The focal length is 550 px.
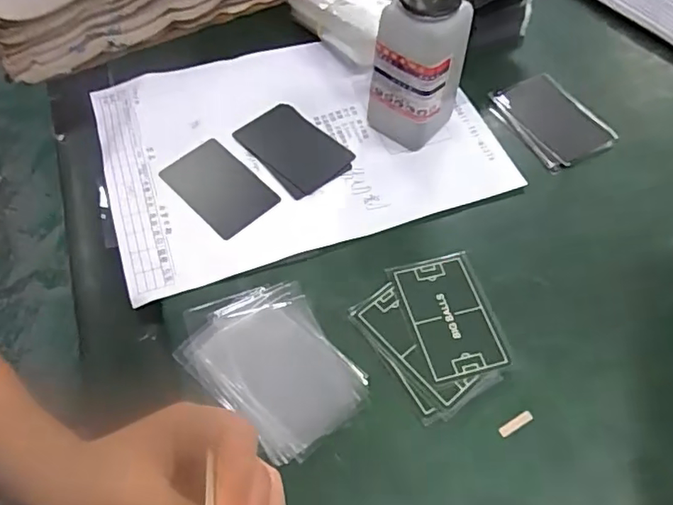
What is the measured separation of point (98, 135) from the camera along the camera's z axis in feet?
1.454

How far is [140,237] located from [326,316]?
14.7 cm

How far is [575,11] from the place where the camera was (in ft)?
1.707

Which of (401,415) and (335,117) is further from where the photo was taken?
(335,117)

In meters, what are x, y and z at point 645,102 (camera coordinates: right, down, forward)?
(0.257, -0.125, 0.464)

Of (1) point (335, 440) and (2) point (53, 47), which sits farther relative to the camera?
(2) point (53, 47)

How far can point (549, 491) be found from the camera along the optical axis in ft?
0.986

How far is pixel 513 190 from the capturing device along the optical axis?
414mm

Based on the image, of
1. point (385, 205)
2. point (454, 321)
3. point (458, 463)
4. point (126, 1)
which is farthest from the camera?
point (126, 1)

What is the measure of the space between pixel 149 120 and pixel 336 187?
0.164m

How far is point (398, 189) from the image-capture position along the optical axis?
414 millimetres

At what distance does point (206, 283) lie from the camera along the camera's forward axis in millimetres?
375

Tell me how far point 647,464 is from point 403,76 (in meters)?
0.283

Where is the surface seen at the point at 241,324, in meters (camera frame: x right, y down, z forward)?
(-0.061, 0.046, 0.348)

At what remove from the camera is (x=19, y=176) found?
55.17 inches

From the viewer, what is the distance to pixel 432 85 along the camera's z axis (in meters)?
0.380

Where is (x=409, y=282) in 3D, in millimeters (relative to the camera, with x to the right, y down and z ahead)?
(49, 20, 370)

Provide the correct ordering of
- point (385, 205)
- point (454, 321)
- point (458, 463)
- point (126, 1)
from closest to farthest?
point (458, 463) → point (454, 321) → point (385, 205) → point (126, 1)

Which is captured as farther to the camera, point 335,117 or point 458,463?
point 335,117

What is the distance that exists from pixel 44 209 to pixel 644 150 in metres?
1.323

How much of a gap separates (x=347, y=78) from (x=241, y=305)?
23.0cm

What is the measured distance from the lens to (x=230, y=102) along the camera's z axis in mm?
461

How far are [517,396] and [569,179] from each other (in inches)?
7.13
